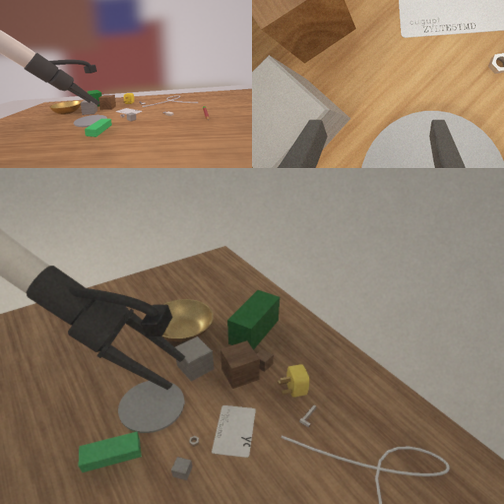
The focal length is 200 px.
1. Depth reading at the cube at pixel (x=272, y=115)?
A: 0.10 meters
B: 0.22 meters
A
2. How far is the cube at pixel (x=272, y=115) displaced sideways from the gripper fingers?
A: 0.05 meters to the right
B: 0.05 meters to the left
B
